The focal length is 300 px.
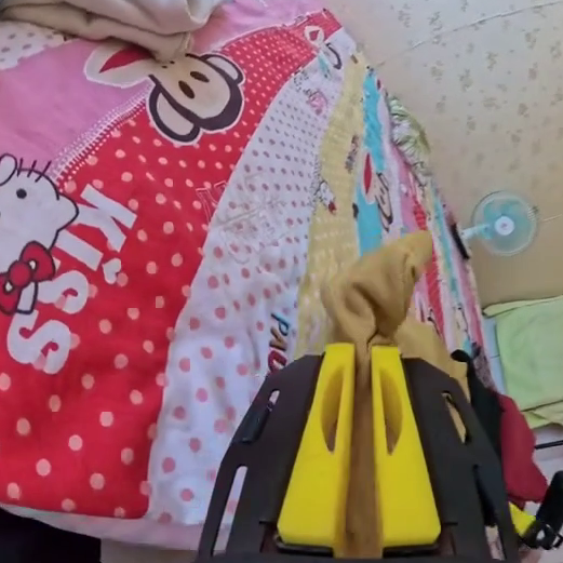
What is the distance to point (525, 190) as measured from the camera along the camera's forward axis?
1435mm

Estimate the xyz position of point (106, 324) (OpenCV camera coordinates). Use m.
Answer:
(-0.100, 0.019, 0.163)

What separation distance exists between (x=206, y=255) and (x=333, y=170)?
14.07 inches

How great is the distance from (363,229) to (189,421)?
0.447 m

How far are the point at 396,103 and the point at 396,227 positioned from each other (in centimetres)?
93.3

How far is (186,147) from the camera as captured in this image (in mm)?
271

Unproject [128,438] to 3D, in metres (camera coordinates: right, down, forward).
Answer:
(-0.090, 0.079, 0.148)

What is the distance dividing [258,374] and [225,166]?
20.0 cm

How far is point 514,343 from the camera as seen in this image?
73.63 inches

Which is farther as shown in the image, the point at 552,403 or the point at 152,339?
the point at 552,403

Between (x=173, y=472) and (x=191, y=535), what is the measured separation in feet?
0.151

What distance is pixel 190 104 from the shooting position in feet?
0.973

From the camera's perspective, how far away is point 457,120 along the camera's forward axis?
1.325 m

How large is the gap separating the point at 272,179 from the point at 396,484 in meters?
0.340

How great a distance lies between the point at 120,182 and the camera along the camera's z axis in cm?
20.1

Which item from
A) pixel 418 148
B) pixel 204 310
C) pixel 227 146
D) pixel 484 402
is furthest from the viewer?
pixel 418 148

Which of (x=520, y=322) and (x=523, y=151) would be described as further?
(x=520, y=322)

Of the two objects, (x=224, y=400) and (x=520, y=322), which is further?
(x=520, y=322)

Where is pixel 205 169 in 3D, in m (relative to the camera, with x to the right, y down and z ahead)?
(-0.072, -0.103, 0.280)

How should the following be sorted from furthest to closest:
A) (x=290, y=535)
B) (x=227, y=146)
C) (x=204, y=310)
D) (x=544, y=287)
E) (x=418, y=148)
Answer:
1. (x=544, y=287)
2. (x=418, y=148)
3. (x=227, y=146)
4. (x=204, y=310)
5. (x=290, y=535)

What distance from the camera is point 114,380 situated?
6.10 inches

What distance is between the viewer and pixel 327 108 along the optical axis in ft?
1.949

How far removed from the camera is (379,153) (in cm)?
80.9
